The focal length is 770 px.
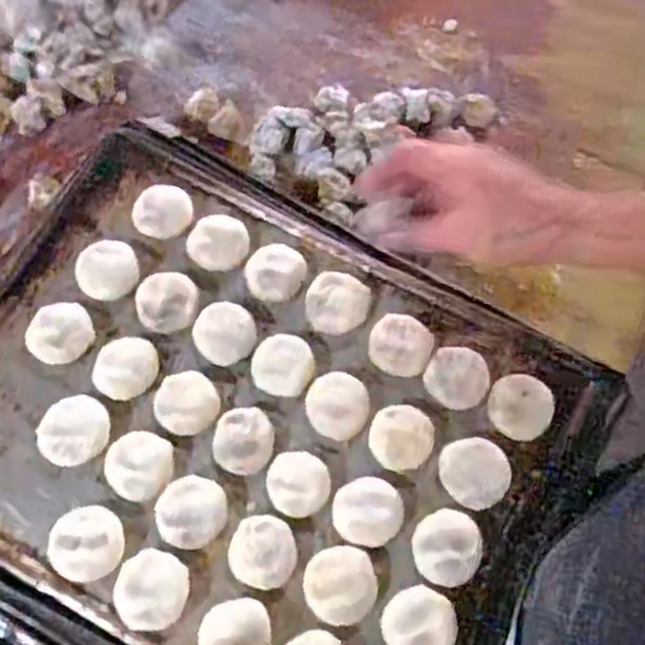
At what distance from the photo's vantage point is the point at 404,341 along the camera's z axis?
58.1 cm

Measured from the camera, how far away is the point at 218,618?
50.0 centimetres

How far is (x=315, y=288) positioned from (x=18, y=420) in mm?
240

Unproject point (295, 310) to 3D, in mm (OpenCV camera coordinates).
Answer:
(-21, -9, 594)

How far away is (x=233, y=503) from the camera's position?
1.754 feet

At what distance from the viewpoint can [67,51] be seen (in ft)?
2.462

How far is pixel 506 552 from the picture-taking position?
513mm

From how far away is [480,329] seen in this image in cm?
58.8

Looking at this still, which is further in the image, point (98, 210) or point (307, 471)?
point (98, 210)

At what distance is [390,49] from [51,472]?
0.515 metres

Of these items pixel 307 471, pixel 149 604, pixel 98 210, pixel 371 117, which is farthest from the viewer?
pixel 371 117

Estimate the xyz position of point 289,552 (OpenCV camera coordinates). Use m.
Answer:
(-0.022, 0.156, 0.522)

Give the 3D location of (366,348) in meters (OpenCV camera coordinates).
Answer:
(0.033, 0.020, 0.582)

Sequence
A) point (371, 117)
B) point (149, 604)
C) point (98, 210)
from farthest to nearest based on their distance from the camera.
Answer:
1. point (371, 117)
2. point (98, 210)
3. point (149, 604)

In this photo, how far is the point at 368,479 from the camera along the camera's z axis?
54.4 cm

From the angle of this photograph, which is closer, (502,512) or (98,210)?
(502,512)

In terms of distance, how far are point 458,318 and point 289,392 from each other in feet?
0.468

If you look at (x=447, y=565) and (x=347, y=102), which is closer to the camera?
(x=447, y=565)

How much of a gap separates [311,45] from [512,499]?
0.493 metres

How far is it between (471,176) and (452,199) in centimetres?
2.2

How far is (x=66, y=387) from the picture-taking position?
1.881 feet

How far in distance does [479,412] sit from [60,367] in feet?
1.029

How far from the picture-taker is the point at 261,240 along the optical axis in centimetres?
62.3
